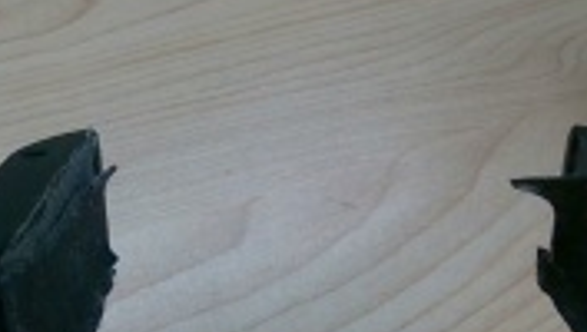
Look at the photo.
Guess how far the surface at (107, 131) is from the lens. About 21.5 cm.
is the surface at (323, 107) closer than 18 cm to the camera No.
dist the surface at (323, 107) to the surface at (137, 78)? About 6.1 cm.
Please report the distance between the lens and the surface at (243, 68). About 24.4 cm.
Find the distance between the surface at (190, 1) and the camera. About 26.0 cm.
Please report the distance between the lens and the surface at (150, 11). About 25.2 cm.
